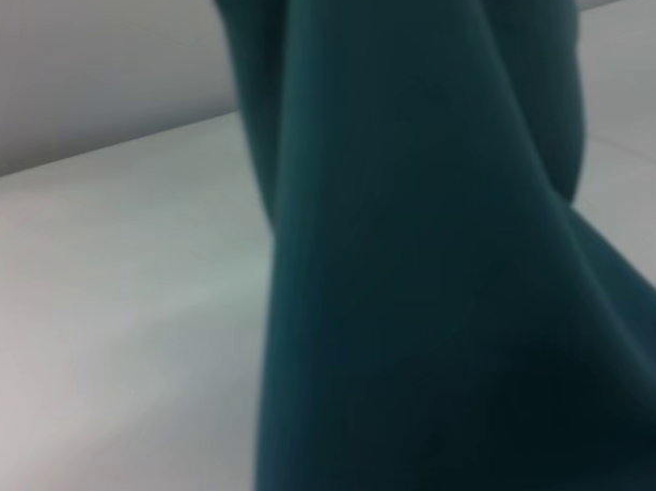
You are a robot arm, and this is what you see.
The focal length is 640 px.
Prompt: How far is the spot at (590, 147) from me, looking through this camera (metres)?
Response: 0.489 metres.

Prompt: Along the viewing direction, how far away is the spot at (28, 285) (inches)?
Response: It's about 17.1 inches away.

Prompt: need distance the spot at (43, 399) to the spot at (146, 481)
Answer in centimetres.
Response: 9.0 centimetres or so.

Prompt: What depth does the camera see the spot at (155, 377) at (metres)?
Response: Close to 0.338 metres.

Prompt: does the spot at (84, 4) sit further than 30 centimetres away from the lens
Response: yep

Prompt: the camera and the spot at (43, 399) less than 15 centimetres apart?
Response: nope

